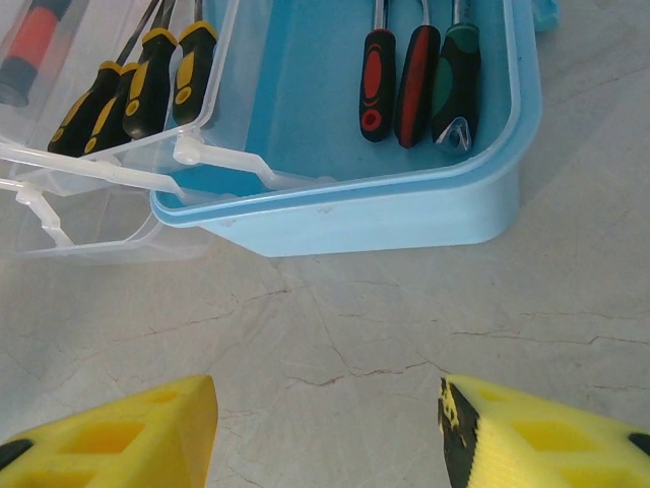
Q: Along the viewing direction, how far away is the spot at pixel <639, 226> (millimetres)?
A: Approximately 149 mm.
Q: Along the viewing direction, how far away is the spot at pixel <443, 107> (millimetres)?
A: Approximately 184 mm.
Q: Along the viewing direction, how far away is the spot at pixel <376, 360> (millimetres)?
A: Approximately 177 mm.
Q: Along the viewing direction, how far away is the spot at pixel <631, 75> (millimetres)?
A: Approximately 169 mm.
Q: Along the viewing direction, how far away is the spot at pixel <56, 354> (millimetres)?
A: Approximately 285 mm.
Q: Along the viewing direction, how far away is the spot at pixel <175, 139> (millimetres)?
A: Approximately 140 mm.
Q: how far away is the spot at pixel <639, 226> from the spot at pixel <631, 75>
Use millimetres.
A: Approximately 69 mm.
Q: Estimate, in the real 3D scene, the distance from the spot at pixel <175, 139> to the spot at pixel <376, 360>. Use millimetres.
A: Approximately 122 mm.
